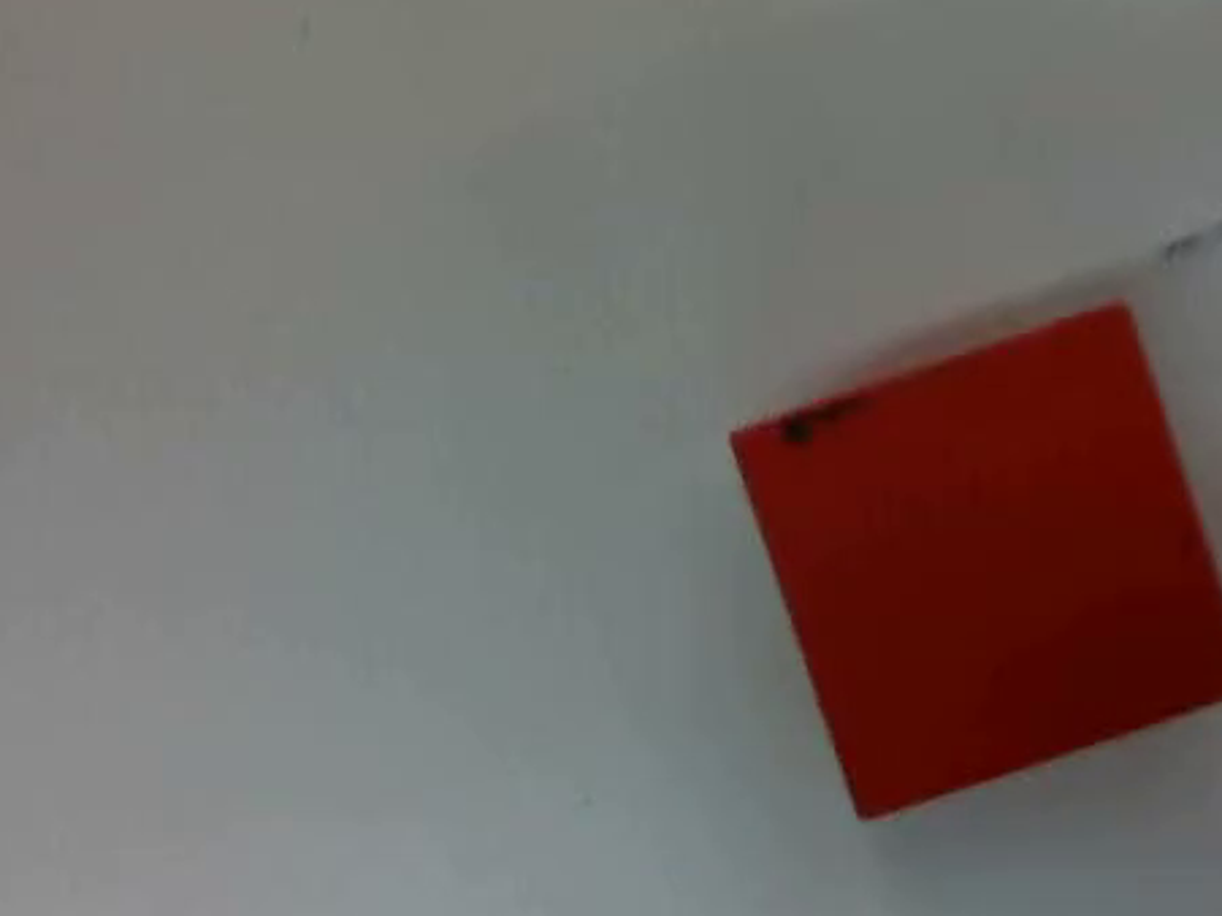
The estimated depth of the cube at (990, 559) from the camera is 19.3 centimetres.
The breadth of the cube at (990, 559) is about 4.9 centimetres.
